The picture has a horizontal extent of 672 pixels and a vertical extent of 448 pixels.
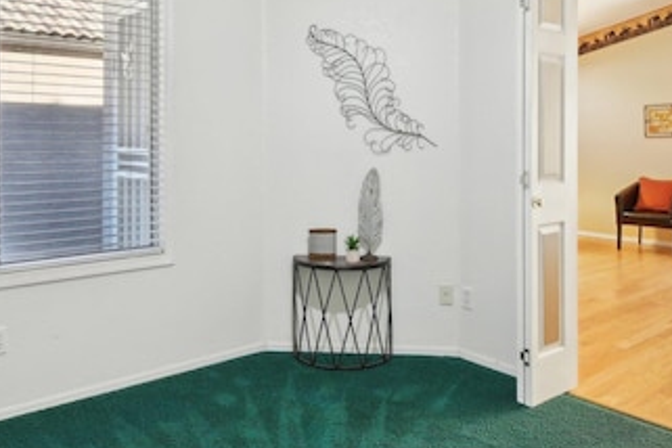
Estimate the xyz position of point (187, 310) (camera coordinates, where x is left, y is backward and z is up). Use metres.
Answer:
(0.79, -3.53, -0.45)

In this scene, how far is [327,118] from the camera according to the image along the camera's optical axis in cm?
367

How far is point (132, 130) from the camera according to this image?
3303 mm

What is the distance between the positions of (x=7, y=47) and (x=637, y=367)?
11.8ft

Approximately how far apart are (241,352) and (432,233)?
127cm

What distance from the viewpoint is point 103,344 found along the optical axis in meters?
3.24

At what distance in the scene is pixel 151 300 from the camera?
11.1 feet

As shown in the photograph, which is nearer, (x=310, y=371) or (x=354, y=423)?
(x=354, y=423)

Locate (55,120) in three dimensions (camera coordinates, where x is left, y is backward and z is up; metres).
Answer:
(1.34, -3.05, 0.50)

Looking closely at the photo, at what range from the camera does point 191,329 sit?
11.7ft

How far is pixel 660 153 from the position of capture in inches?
295

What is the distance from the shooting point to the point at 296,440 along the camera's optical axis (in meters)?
2.76

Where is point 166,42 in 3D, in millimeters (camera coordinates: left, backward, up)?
(882, -3268, 946)

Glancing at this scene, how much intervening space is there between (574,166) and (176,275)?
2129mm

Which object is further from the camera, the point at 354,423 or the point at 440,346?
the point at 440,346

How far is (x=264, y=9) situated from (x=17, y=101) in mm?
1426

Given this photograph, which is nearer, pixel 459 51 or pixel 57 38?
pixel 57 38

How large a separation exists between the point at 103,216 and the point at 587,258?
5.37m

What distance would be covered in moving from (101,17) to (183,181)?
0.92 meters

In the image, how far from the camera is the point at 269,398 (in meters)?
3.18

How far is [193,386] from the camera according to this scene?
3.34m
